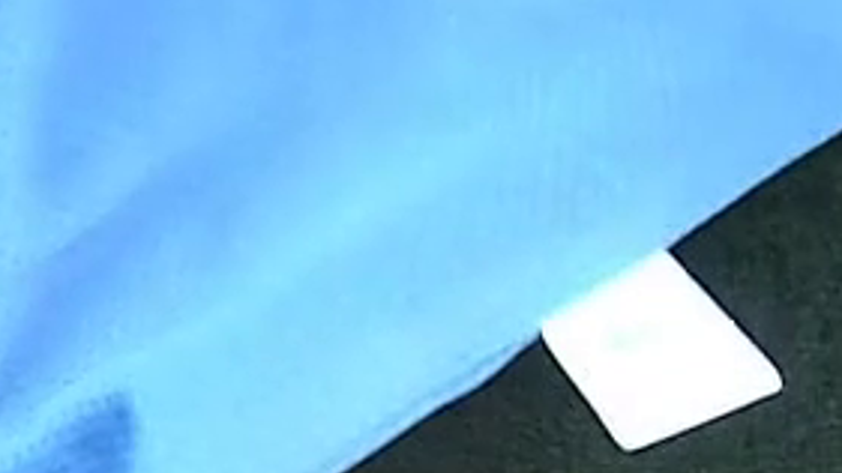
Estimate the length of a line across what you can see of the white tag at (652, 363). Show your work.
True size ≈ 2.3 cm
Edge pixels: (592, 407), (726, 311)
Size in the image = √((726 − 592)² + (407 − 311)²) = 165 px
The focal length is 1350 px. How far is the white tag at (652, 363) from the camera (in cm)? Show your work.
Depth = focal length × true size ÷ size in the image = 1350 × 2.3 ÷ 165 = 18.8 cm
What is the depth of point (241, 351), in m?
0.15
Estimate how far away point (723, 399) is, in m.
0.20
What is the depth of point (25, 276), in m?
0.14
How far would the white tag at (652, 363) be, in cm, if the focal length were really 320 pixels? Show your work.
Depth = focal length × true size ÷ size in the image = 320 × 2.3 ÷ 165 = 4.5 cm
